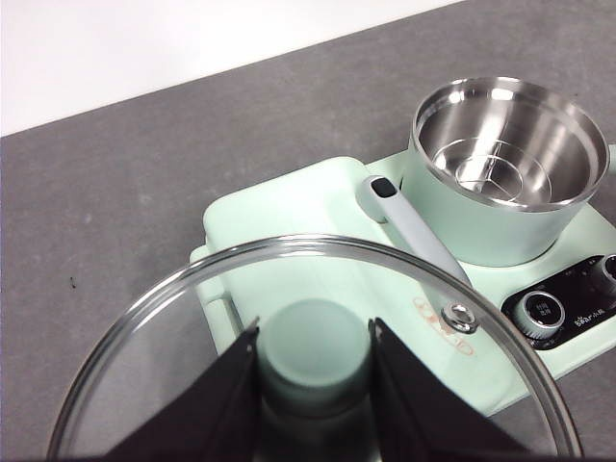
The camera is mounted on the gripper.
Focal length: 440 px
<question>How far away does the surface at (x=436, y=61) sit from the point where this was shot? Measure in millimetres.</question>
<answer>About 675 mm.</answer>
<question>Quick one: depth of the surface at (x=11, y=379)? Measure in millimetres.</question>
<answer>About 394 mm.</answer>
<question>Is distance camera to the surface at (x=509, y=137) smaller than 700 mm? Write 1 for yes and 0 for no.</question>
<answer>1</answer>
<question>the depth at the surface at (x=193, y=240)? Measure in millimetres.</question>
<answer>About 484 mm.</answer>
<question>How far is the surface at (x=38, y=201) from where the picture was taken? Measure in millimetres.</question>
<answer>About 521 mm.</answer>
<question>how far between the surface at (x=436, y=61) and the surface at (x=193, y=240)
Measure in millimetres.</question>
<answer>About 462 mm.</answer>
